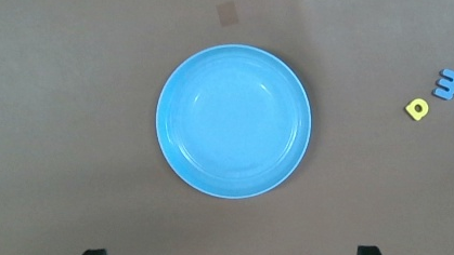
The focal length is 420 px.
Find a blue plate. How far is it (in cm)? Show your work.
Location: (232, 108)
Edges: (156, 121), (310, 121)
Size in the image = 310 − 156 = 154 px
Real size ≈ 19.7 cm
Depth = focal length × real size / size in the image = 420 × 19.7 / 154 = 53.7 cm
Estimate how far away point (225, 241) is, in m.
0.569
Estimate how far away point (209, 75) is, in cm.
54.9
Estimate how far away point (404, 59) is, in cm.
54.9
